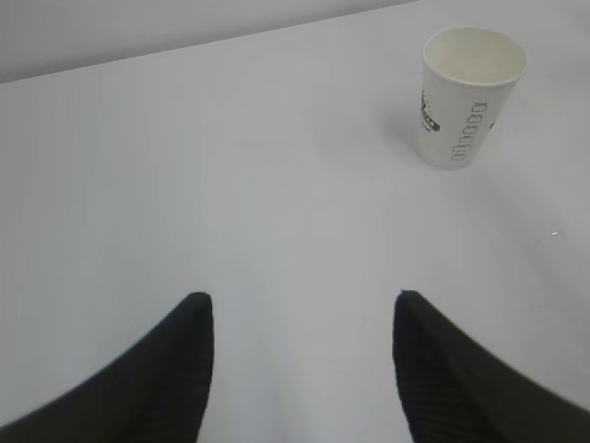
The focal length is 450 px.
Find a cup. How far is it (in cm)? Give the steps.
Location: (467, 97)
Edge pixels: (422, 73), (497, 117)
Apparent size = sqrt((497 - 422)^2 + (117 - 73)^2) = 87 px
True size ≈ 7.7 cm
Distance = focal length * true size / apparent size = 450 * 7.7 / 87 = 39.8 cm
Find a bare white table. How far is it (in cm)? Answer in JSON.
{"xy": [231, 185], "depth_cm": 47.0}
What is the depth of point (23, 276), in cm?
41.5
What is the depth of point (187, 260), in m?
0.417
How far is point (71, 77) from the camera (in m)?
0.600
